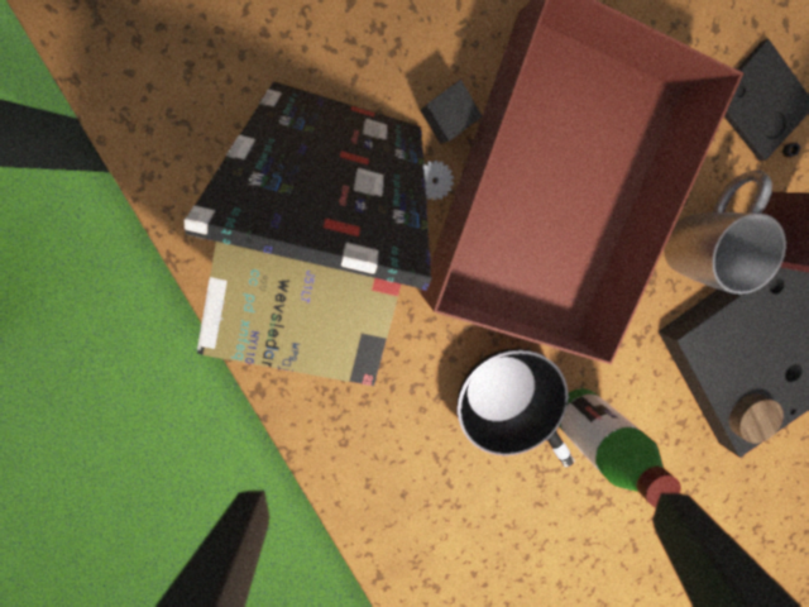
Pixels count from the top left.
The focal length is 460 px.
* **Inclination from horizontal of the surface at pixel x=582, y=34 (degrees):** 89
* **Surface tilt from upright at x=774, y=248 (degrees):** 0
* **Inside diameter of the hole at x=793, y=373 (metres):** 0.021
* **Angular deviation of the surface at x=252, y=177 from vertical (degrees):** 30
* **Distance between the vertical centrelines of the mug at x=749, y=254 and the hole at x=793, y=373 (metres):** 0.181
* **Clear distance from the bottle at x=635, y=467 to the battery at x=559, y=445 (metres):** 0.005
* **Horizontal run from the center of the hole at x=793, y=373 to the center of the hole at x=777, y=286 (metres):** 0.105
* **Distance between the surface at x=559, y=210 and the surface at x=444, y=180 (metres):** 0.118
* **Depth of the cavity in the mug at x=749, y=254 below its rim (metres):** 0.062
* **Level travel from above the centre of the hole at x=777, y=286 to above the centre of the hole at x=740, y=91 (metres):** 0.191
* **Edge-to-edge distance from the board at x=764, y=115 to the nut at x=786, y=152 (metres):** 0.009
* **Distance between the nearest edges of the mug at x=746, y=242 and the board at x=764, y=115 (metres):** 0.040
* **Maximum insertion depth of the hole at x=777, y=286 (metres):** 0.008
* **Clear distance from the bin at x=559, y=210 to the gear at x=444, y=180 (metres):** 0.007
